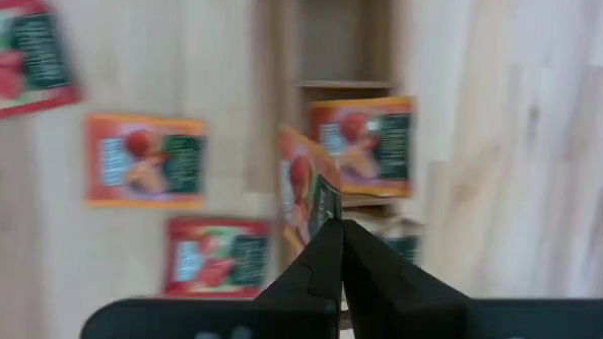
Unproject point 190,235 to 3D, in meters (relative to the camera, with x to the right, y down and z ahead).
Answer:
(-0.081, 0.049, 0.243)

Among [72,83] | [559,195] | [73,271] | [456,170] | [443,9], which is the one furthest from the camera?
[559,195]

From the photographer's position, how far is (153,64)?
8.81 inches

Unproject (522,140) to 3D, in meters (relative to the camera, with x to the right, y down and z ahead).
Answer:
(0.202, -0.026, 0.295)

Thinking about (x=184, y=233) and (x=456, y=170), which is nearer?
(x=184, y=233)

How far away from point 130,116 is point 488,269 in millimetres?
338

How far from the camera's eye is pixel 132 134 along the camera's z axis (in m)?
0.225

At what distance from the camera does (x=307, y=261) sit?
0.244 ft

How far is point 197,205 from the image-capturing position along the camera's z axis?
0.244 metres

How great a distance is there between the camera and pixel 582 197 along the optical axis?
32.1 centimetres

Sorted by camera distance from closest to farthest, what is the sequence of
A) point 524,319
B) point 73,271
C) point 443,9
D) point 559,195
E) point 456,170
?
point 524,319 < point 73,271 < point 443,9 < point 456,170 < point 559,195

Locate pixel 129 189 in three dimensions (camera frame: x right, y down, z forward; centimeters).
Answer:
(-11.9, 1.4, 23.0)

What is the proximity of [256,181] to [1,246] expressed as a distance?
17.4 centimetres

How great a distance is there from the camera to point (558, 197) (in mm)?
315

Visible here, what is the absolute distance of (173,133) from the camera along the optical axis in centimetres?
23.0

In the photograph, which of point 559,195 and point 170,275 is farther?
point 559,195

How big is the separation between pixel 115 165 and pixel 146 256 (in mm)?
70

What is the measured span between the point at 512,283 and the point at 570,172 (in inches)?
4.86

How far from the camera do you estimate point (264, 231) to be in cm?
25.6

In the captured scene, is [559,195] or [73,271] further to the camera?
[559,195]

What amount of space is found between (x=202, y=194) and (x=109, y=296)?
0.102 metres

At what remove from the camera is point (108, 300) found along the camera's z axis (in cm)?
24.3

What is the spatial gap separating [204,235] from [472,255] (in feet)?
0.799
